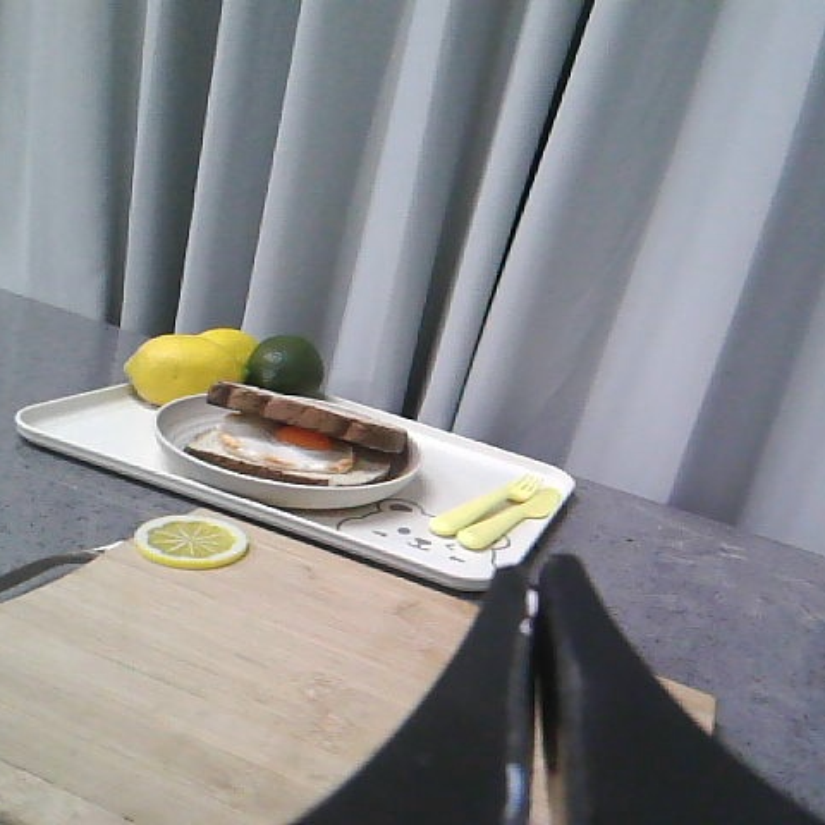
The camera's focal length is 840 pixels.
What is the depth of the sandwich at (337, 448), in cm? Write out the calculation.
Physical span ≈ 14.0 cm
Endpoints: (219, 424), (404, 462)
Span in the image = √((404 - 219)² + (462 - 424)²) = 189 px
Depth = focal length × physical span / span in the image = 840 × 14.0 / 189 = 62.2 cm
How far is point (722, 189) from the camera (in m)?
0.760
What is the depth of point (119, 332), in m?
0.910
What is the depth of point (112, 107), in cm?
90.2
